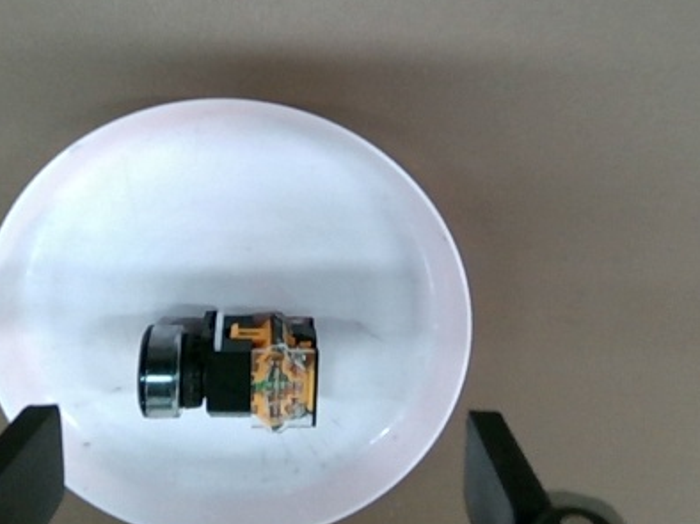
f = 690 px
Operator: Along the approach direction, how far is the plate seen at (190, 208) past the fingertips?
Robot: roughly 4.1 inches
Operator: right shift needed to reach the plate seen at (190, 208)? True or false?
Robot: false
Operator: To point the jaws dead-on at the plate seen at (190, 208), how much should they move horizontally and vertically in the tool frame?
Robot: left: 1.4 inches, then up: 1.4 inches
